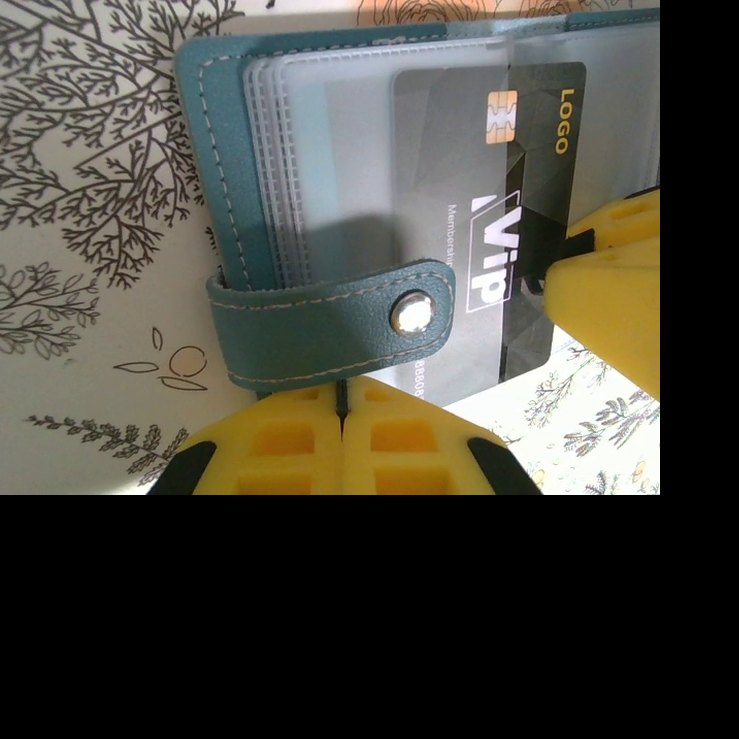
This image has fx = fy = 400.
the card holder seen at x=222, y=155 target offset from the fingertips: left: 2.1 centimeters, then up: 5.6 centimeters, then back: 0.1 centimeters
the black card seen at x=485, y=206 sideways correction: right: 3.4 centimeters
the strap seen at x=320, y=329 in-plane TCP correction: left: 0.4 centimeters, then up: 2.6 centimeters
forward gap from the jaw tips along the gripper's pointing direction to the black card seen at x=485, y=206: 2.1 centimeters
